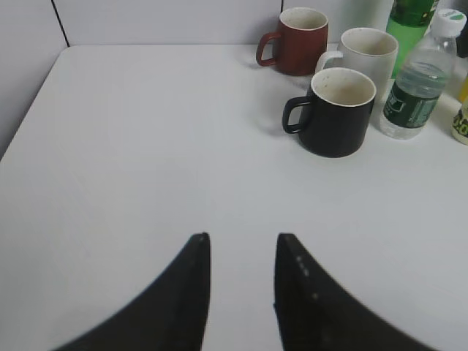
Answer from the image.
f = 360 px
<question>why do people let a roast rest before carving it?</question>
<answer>resting helps the meat hold on to its juices when you cut it.</answer>
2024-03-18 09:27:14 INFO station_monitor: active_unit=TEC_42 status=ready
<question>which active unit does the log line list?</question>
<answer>TEC_42</answer>
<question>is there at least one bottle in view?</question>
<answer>yes, there is</answer>
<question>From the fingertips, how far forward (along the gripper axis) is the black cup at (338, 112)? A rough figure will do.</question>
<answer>roughly 324 mm</answer>
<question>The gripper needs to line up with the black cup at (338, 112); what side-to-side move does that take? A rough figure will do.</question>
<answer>120 mm right</answer>
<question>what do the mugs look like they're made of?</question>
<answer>ceramic, by the look of it</answer>
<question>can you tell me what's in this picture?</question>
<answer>a mostly empty white table with three mugs and some bottles grouped near the top right, and two dark gripper fingers poking in from the bottom.</answer>
